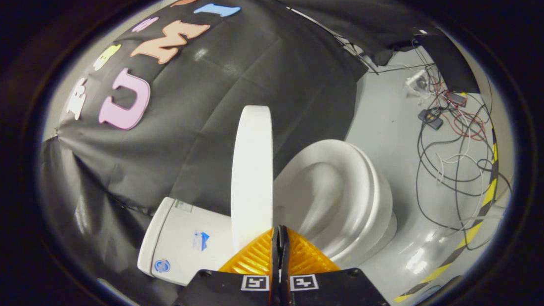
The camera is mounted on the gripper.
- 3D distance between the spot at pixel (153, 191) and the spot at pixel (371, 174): 84.3 centimeters.
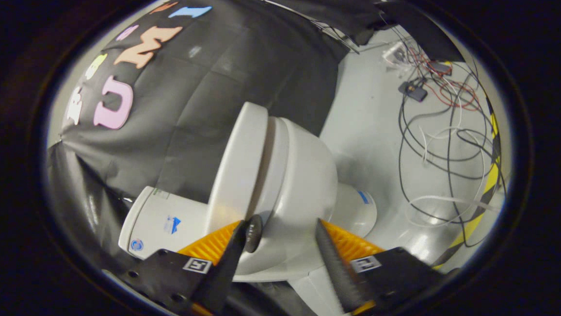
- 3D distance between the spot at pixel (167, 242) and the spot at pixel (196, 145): 49.0 centimeters.
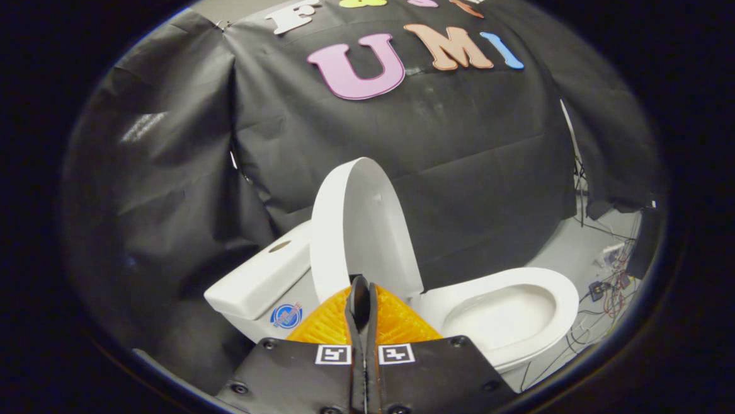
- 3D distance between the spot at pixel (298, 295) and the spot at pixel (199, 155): 48.3 centimeters.
